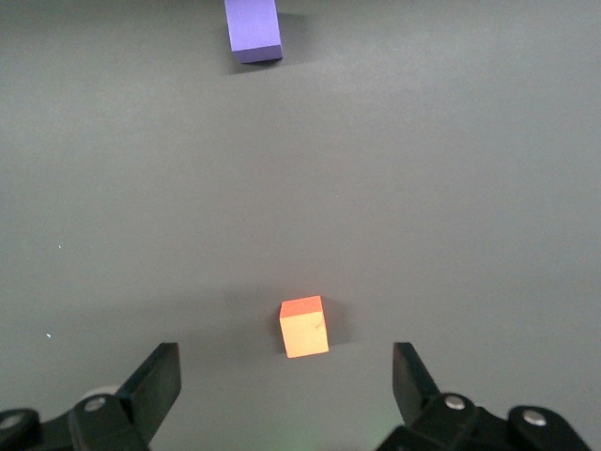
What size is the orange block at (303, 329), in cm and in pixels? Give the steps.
Real span ≈ 8.3 cm
Endpoints: (298, 299), (308, 355)
Span in the image = √((308 − 298)² + (355 − 299)²) = 57 px
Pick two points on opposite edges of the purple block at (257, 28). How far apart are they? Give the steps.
Real span ≈ 6.3 cm
Endpoints: (229, 33), (279, 26)
Span in the image = √((279 − 229)² + (33 − 26)²) = 50 px
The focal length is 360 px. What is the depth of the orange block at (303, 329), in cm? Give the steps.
Depth = focal length × real span / span in the image = 360 × 8.3 / 57 = 52.4 cm
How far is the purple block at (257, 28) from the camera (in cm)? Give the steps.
Depth = focal length × real span / span in the image = 360 × 6.3 / 50 = 45.4 cm
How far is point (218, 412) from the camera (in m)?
0.602
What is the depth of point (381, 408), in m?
0.598
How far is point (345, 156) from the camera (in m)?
0.528
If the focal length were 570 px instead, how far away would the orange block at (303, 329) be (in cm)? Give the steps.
Depth = focal length × real span / span in the image = 570 × 8.3 / 57 = 83.0 cm
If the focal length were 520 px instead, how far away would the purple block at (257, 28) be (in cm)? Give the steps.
Depth = focal length × real span / span in the image = 520 × 6.3 / 50 = 65.5 cm
